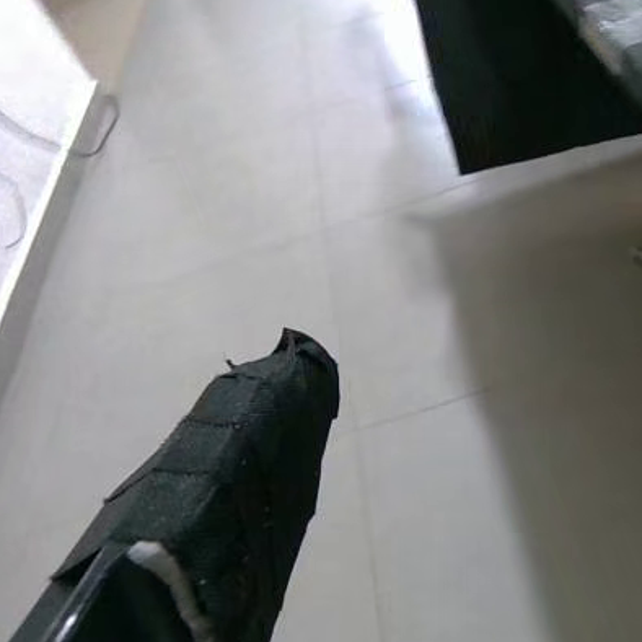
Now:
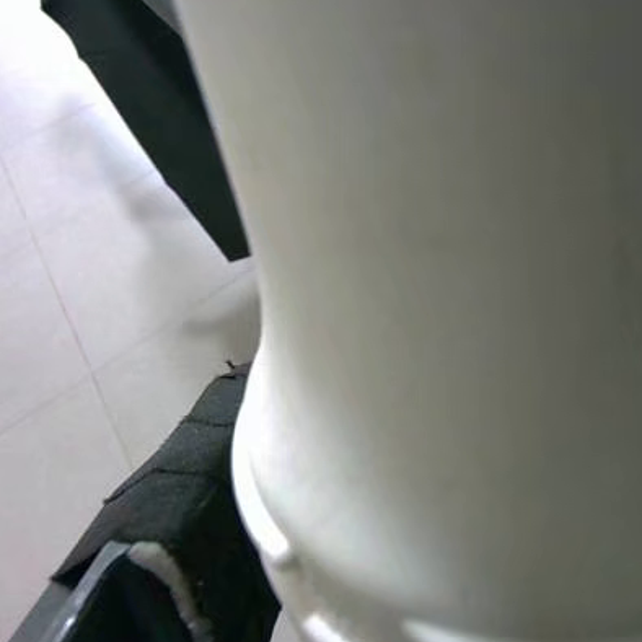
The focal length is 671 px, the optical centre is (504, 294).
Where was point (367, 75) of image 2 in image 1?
out of view
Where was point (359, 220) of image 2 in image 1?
out of view
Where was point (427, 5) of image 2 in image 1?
out of view
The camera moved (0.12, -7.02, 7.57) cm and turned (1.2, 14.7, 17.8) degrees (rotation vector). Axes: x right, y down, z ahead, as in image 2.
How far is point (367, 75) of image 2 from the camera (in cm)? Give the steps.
In image 1: out of view, so can't triangulate
Depth by eye ≈ 4.3 cm
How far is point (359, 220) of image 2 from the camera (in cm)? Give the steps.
In image 1: out of view, so can't triangulate
Depth by eye ≈ 4.9 cm
